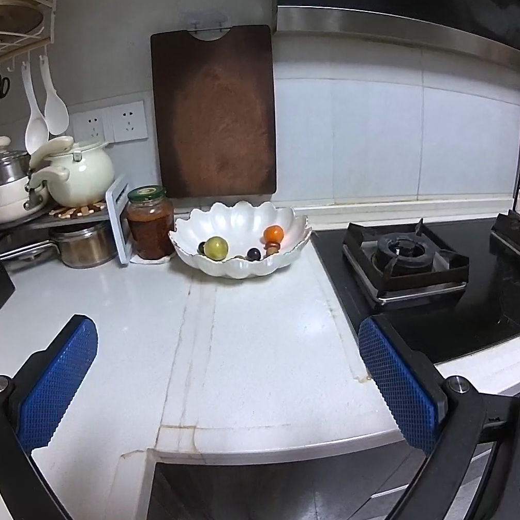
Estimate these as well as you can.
d(the white scalloped bowl @ column 239, row 268, the wooden cutting board @ column 214, row 113): 35.1 cm.
more remote of the white scalloped bowl and the green fruit @ column 216, row 246: The green fruit.
the wooden cutting board - width: 26.8 cm.
estimated 3D distance, the green fruit @ column 216, row 246 to the orange fruit @ column 273, row 233: 13.0 cm.
